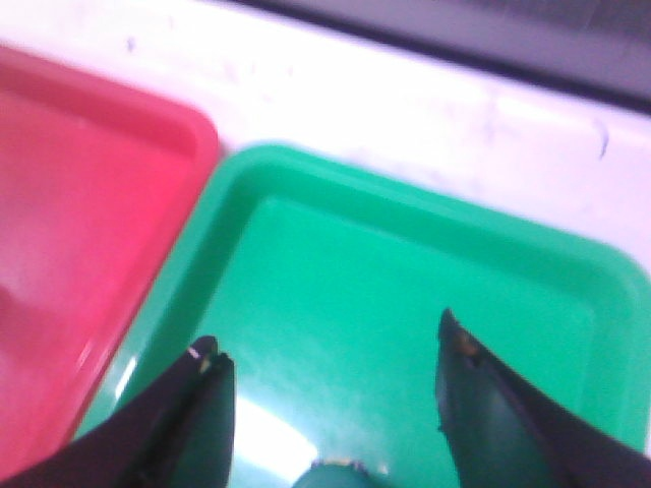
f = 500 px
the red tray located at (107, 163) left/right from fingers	left: 15 cm
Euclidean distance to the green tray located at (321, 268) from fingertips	19 cm
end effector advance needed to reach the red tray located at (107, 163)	25 cm
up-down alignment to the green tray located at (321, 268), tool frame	down: 6 cm
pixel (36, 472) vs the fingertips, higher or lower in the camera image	lower
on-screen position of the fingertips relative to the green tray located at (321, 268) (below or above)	below
